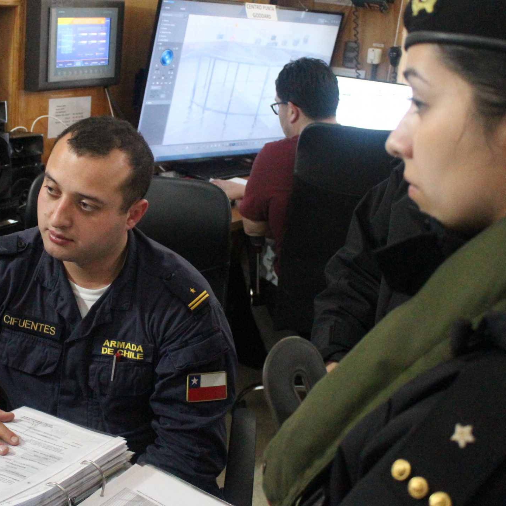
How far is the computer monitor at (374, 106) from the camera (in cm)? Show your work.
Opposite edges: (339, 97), (409, 106)
Real span ≈ 33.8 cm
Span in pixels = √((409 − 339)² + (106 − 97)²) = 71 px
Focal length ≈ 740 px
Depth = focal length × real span ÷ span in pixels = 740 × 33.8 ÷ 71 = 352.3 cm
